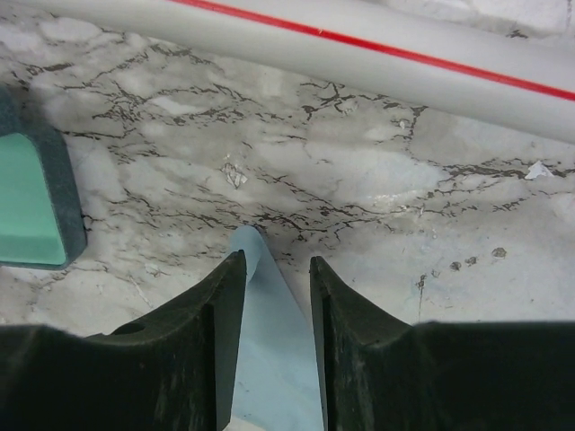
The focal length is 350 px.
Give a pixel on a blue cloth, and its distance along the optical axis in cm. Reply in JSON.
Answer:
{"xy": [269, 359], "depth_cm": 19.4}

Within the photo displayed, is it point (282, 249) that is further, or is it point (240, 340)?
point (240, 340)

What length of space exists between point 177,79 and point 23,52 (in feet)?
0.215

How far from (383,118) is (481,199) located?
0.177 ft

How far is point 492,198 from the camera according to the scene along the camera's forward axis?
5.70 inches

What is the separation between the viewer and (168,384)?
59 mm

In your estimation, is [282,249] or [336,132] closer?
[336,132]

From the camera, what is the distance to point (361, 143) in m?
0.142

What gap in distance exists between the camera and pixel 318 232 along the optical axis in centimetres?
16.0

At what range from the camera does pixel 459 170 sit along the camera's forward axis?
0.465ft

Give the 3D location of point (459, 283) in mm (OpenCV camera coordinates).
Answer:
(78, 30, 162)

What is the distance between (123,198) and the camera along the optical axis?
16.5 cm

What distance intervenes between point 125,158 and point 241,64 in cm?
6.7

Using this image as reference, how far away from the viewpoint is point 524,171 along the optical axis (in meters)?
0.139

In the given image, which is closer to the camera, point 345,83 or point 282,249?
point 345,83

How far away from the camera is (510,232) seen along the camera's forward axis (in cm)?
15.0

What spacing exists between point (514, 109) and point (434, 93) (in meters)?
0.028

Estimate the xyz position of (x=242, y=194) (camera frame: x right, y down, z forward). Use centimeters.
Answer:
(-2.1, -1.1, 15.7)
